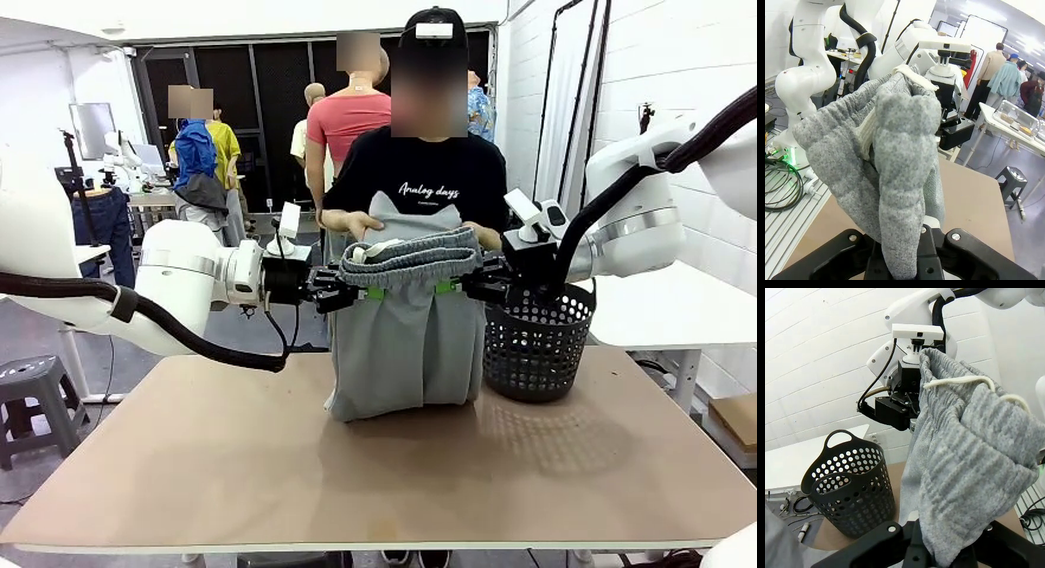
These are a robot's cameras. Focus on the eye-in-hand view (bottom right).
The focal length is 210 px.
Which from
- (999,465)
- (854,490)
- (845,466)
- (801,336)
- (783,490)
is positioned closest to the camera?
(999,465)

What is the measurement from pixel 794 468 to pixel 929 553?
1.18 meters

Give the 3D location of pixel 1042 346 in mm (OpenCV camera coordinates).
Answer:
(1204, -714, 1467)

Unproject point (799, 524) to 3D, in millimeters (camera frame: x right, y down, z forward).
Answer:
(-1037, 942, 1746)

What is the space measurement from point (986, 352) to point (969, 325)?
0.26m

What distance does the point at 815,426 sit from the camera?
1.83m

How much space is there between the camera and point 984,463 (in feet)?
0.23

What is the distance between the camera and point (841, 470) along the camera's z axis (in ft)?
2.17

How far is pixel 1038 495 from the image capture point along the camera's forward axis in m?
0.62

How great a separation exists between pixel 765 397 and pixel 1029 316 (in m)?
2.52

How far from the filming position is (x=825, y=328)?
59.18 inches

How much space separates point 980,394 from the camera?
7.9 cm

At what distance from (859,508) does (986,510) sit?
1.487 ft

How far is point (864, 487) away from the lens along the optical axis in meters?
0.46

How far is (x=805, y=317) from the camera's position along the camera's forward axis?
4.768ft

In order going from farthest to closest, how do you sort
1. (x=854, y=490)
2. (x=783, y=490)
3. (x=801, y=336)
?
(x=801, y=336) > (x=783, y=490) > (x=854, y=490)

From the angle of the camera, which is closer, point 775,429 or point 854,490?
point 854,490

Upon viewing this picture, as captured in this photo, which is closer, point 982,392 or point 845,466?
point 982,392

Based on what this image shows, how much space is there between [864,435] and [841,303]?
1080 mm

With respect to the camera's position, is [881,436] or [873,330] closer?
[873,330]

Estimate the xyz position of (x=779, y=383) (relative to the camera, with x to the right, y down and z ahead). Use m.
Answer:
(-1.170, -0.420, 1.694)

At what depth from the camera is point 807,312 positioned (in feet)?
4.71

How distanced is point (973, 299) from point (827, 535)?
1.79m
